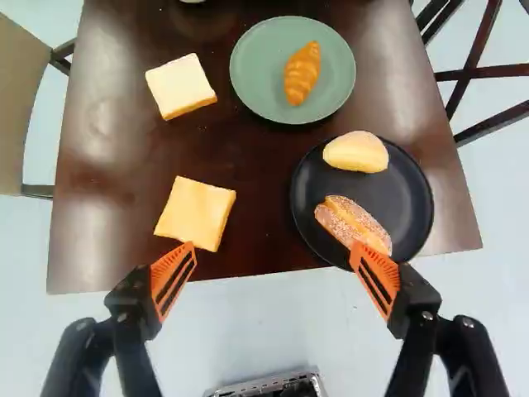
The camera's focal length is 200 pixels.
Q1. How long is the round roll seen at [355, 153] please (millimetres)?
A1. 109

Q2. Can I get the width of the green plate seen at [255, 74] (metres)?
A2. 0.259

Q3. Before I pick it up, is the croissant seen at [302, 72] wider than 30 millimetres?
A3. yes

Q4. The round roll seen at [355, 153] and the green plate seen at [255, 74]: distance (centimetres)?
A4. 26.5

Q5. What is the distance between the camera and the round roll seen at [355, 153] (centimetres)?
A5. 32.3

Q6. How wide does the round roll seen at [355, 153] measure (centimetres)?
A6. 6.6

